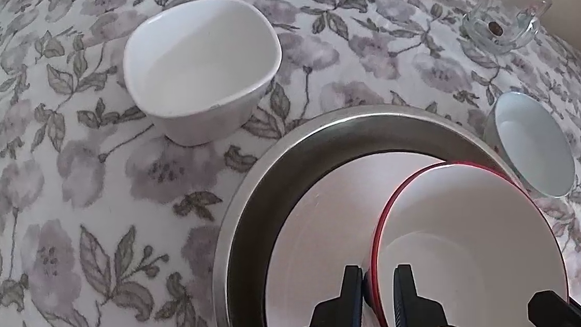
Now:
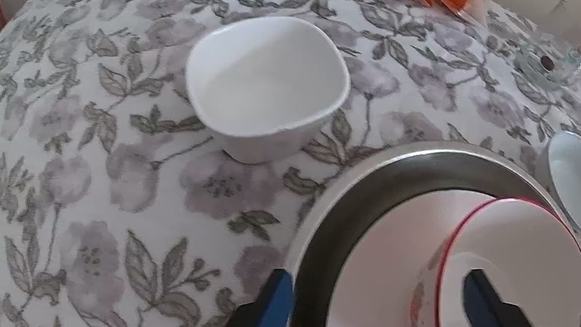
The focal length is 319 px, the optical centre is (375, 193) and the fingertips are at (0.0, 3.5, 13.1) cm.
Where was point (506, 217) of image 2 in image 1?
[451, 182]
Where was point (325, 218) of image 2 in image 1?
[255, 192]
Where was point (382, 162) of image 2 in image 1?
[314, 130]
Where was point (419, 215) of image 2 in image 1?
[357, 180]
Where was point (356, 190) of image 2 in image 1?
[287, 160]
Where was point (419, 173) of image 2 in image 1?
[353, 138]
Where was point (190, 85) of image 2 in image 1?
[127, 74]
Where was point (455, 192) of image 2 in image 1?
[393, 154]
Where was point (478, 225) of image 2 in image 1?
[421, 190]
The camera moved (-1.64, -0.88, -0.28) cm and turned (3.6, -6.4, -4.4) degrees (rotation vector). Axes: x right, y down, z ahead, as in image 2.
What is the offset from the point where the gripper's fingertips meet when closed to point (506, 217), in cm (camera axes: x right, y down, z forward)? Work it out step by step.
Same point in image 1: (451, 182)
Lens distortion: too large to triangulate
Estimated depth ~ 16.8 cm
Right of the camera ~ 7.3 cm
Down from the camera ~ 1.3 cm
Offset = (right, down, depth) - fingertips = (7.3, 1.3, 16.8) - (0.0, 3.5, 13.1) = (7.3, -2.2, 3.7) cm
Between the fingers? no
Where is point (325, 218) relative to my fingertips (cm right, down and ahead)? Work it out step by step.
Same point in image 1: (255, 192)
Lens distortion: too large to triangulate
Estimated depth ~ 16.1 cm
Right of the camera = (x - centre x) * depth / focal length = (325 - 375) * 16.1 / 319 = -2.5 cm
Down from the camera = (y - centre y) * depth / focal length = (218 - 193) * 16.1 / 319 = 1.3 cm
Offset = (right, down, depth) - fingertips = (-2.5, 1.3, 16.1) - (0.0, 3.5, 13.1) = (-2.5, -2.2, 3.0) cm
Between the fingers? no
